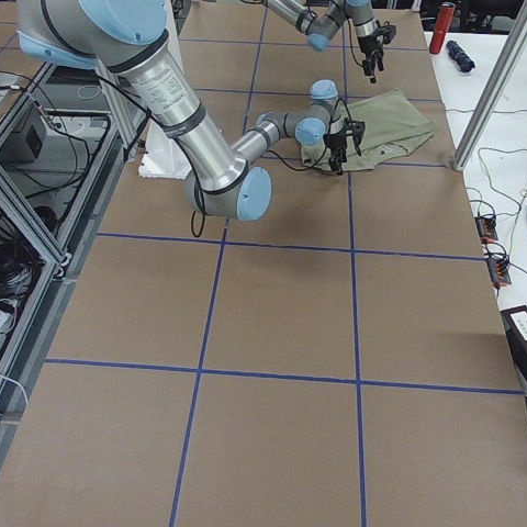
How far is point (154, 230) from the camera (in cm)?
128.6
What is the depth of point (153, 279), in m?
1.180
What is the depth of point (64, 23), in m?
0.595
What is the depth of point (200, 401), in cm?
98.2
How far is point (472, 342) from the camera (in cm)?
107.0
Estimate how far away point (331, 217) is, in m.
1.316
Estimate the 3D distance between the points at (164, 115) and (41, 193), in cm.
203.0
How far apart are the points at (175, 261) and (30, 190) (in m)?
1.697
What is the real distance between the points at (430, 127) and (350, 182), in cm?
43.5
